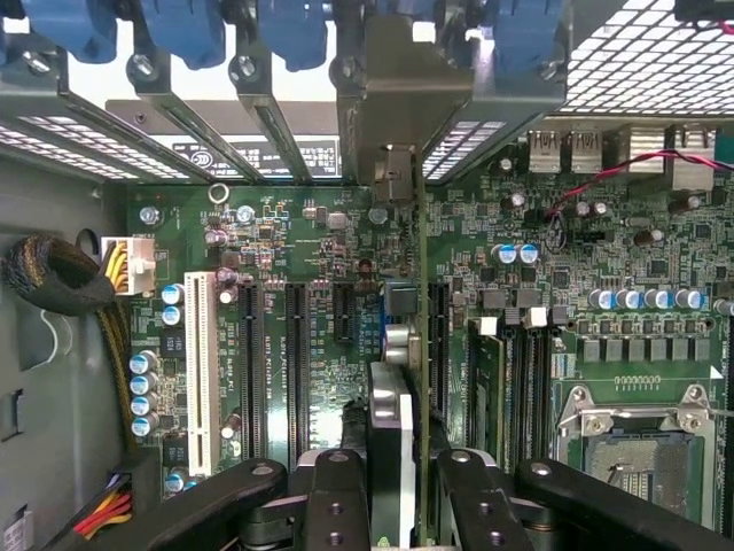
From where the picture was taken, the point at x=508, y=338 is about 194 mm away.
The CPU socket seen at x=642, y=448 appears at a camera distance of 206 mm.
The image puts the motherboard seen at x=516, y=230 at a depth of 202 mm.
Comparing the point at x=224, y=239 and the point at x=26, y=216, the smaller distance from the camera belongs to the point at x=26, y=216.
The point at x=703, y=231 appears at a camera distance of 204 mm.
The camera is separated from the point at x=466, y=440 by 204 mm.
The point at x=579, y=134 sits 183 mm from the camera.
Looking through the camera, the point at x=475, y=340 is about 197 mm away.
